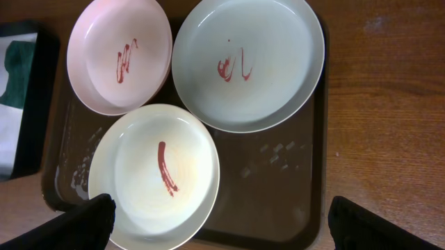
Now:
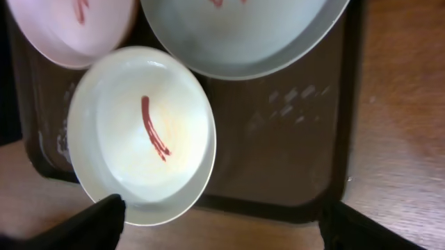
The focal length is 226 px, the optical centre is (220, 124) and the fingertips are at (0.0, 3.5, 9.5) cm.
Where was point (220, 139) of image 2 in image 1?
[221, 181]
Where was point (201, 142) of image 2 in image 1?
[206, 181]
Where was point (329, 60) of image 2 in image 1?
[305, 124]
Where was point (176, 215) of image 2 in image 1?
[176, 246]
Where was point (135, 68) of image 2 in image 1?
[159, 119]
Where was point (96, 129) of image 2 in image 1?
[114, 166]
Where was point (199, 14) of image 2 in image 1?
[213, 85]
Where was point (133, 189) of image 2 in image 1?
[140, 222]
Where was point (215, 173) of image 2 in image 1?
[215, 210]
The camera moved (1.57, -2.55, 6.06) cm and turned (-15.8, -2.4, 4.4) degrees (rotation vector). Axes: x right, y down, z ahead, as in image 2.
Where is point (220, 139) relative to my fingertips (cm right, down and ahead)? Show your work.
Same point in image 1: (221, 181)
Lens distortion: small
Corrected for the turn = (221, 181) rotated by (15.8, 2.4, -4.4) degrees = (232, 117)
Disparity in y = 117 - 139 = -22 px
Pixels from centre = 117 - 124 = -7 px
Depth = (focal length * move down - pixels from centre * move ahead) / disparity = (226 * (-2.55) - (-7) * 6.06) / (-22) = (-576.3 - (-42.42)) / (-22) = -533.88 / (-22) = 24.3 cm
Right of the camera = (x - centre x) * depth / focal length = (220 - 220) * 24.3 / 226 = 0.0 cm
Down from the camera = (y - centre y) * depth / focal length = (139 - 124) * 24.3 / 226 = 1.6 cm
Offset = (right, down, depth) - fingertips = (0.0, 1.6, 24.3) - (0.0, 3.5, 9.5) = (0.0, -1.9, 14.8) cm
Would closing now pinch that exact spot? no
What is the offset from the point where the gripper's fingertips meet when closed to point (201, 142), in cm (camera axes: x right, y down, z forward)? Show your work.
Same point in image 1: (206, 181)
Lens distortion: small
Corrected for the turn = (206, 181) rotated by (15.8, 2.4, -4.4) degrees = (218, 118)
Disparity in y = 118 - 142 = -24 px
Pixels from centre = 118 - 124 = -6 px
Depth = (focal length * move down - pixels from centre * move ahead) / disparity = (226 * (-2.55) - (-6) * 6.06) / (-24) = (-576.3 - (-36.36)) / (-24) = -539.94 / (-24) = 22.5 cm
Right of the camera = (x - centre x) * depth / focal length = (201 - 220) * 22.5 / 226 = -1.9 cm
Down from the camera = (y - centre y) * depth / focal length = (142 - 124) * 22.5 / 226 = 1.8 cm
Offset = (right, down, depth) - fingertips = (-1.9, 1.8, 22.5) - (0.0, 3.5, 9.5) = (-1.9, -1.7, 13.0) cm
Would closing now pinch that exact spot? no
